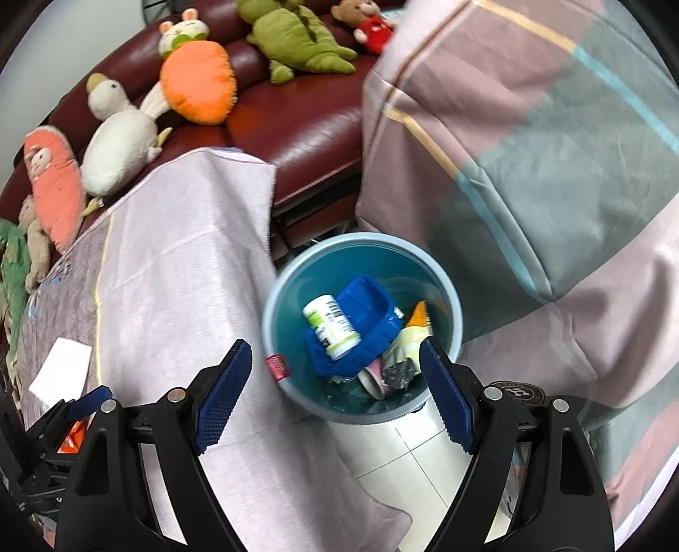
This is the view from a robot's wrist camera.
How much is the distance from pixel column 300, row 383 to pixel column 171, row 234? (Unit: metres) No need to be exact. 0.27 metres
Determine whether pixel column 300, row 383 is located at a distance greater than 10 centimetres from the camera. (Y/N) Y
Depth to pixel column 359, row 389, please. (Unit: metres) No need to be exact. 0.44 metres
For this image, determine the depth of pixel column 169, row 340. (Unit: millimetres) 245 millimetres
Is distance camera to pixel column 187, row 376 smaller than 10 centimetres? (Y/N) N
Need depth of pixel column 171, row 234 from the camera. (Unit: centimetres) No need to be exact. 32 centimetres
